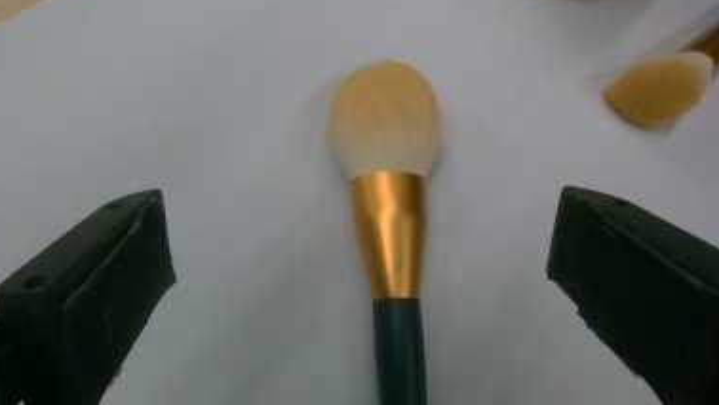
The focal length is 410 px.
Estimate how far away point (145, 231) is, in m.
0.083
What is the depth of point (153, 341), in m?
0.154
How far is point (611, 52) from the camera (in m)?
0.205
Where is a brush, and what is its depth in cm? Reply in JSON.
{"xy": [655, 92], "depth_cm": 17.6}
